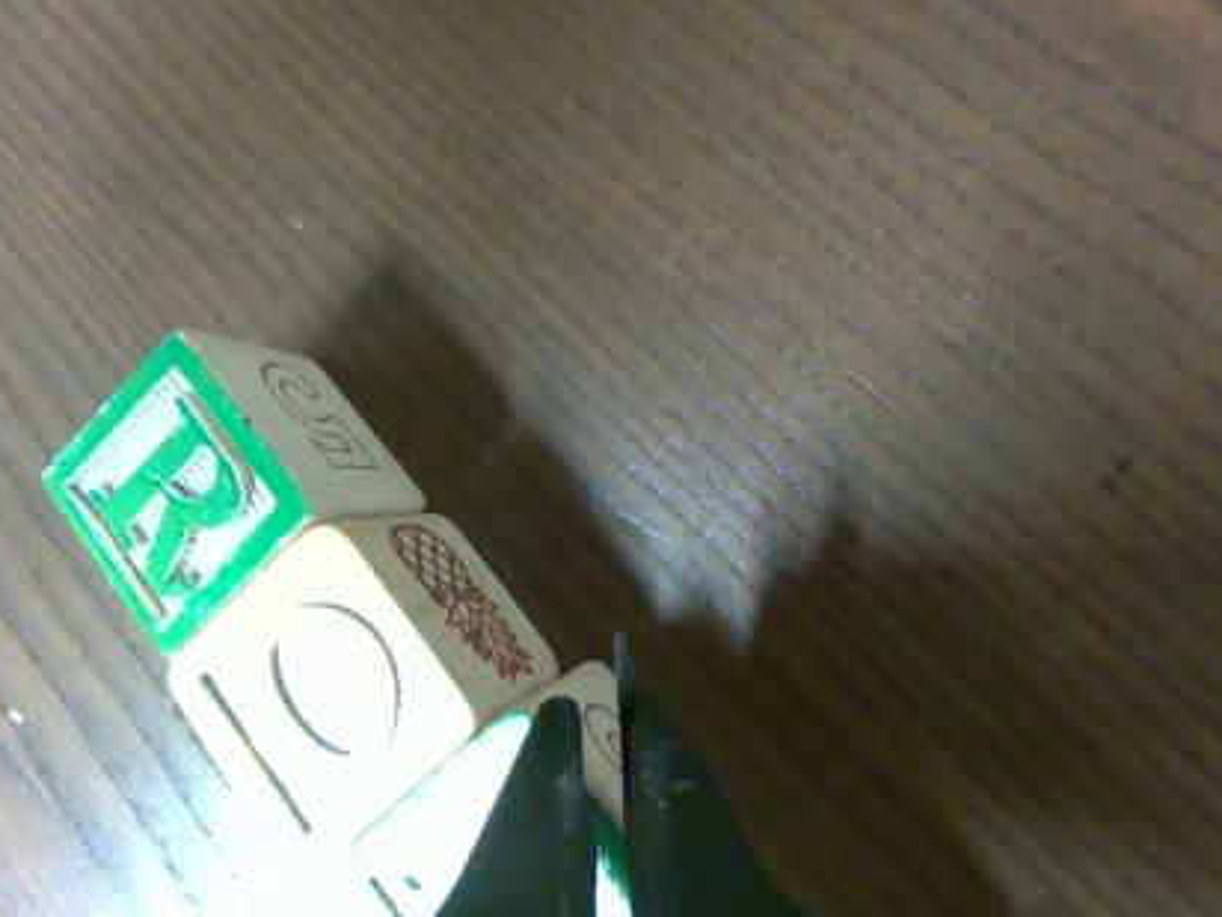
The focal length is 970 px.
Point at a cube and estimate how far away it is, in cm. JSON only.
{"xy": [226, 455], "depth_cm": 11.3}
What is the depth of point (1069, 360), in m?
0.12
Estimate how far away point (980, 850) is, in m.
0.12
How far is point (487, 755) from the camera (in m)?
0.10
